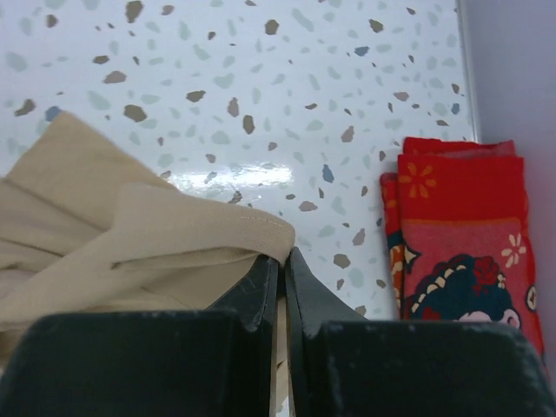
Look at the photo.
distance camera to the spot at (44, 210) = 32.6 centimeters.
the spot at (38, 262) depth value = 30.7 centimeters.
depth at the spot at (201, 179) = 35.0 centimeters.
camera range to the spot at (44, 233) = 31.5 centimeters.
sensor-to-spot at (119, 48) distance = 33.1 centimeters.
the spot at (432, 119) range from camera = 42.8 centimeters.
